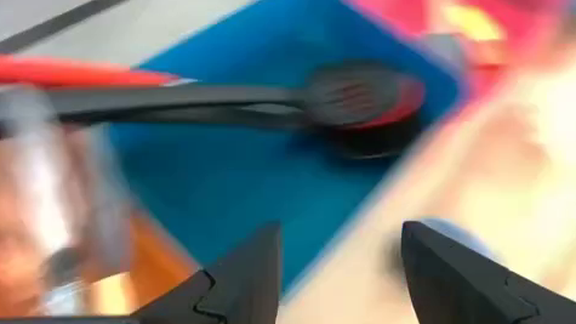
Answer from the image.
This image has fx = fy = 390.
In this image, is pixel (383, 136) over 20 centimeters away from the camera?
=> yes
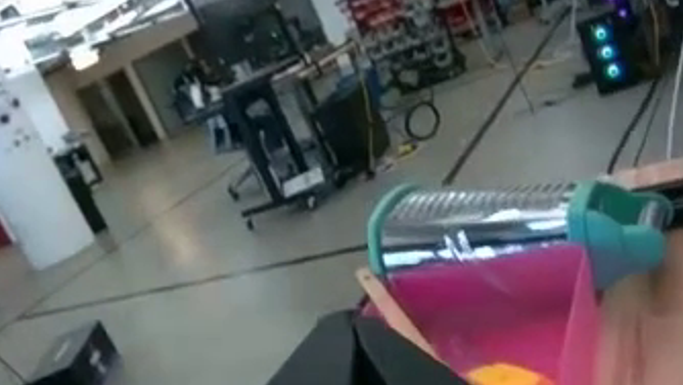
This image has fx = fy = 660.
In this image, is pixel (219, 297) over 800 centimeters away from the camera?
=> no
